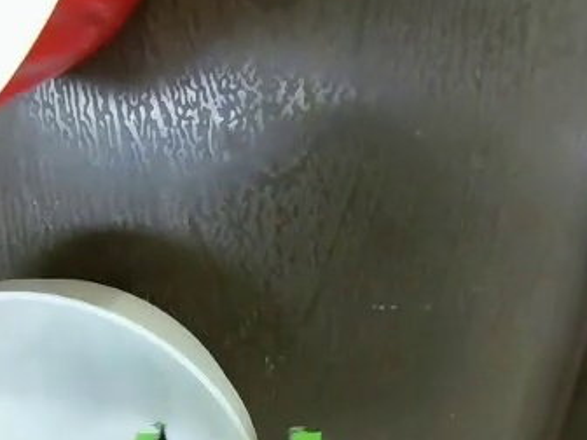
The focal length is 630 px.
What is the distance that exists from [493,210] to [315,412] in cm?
8.5

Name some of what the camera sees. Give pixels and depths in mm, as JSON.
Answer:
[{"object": "bowl", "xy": [27, 411], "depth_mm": 163}]

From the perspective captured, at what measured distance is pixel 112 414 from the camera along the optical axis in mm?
163

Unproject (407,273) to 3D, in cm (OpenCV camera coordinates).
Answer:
(3.4, 1.5, 18.7)

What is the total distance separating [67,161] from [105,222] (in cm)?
2.1

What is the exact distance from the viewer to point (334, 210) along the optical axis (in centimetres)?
18.1

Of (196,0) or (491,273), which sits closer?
(196,0)

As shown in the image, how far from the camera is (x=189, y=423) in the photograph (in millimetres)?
158

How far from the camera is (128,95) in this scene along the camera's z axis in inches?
6.73

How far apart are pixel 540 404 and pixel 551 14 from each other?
12.6 centimetres

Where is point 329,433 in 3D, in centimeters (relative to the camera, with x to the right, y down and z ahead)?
(1.3, 7.0, 20.0)

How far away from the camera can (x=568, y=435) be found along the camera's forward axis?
20.1cm

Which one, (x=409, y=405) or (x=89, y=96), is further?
(x=409, y=405)

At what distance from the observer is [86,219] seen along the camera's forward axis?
0.590 feet

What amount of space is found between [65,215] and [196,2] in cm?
7.3

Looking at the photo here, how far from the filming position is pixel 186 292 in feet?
0.612

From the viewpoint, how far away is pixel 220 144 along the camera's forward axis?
175 mm
